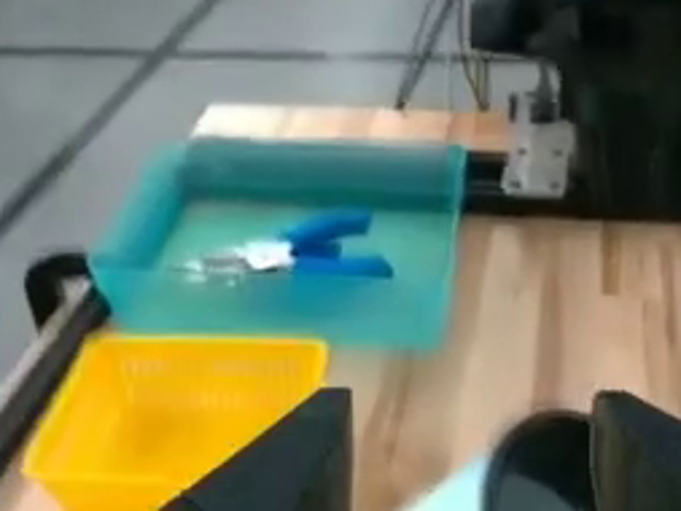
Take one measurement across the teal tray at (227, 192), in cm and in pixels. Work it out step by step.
Real span ≈ 29.1 cm
Opposite edges: (107, 237), (456, 248)
Apparent span = √((456 − 107)² + (248 − 237)²) = 349 px
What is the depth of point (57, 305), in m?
0.731
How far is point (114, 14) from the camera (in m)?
3.591
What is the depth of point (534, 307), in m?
0.679
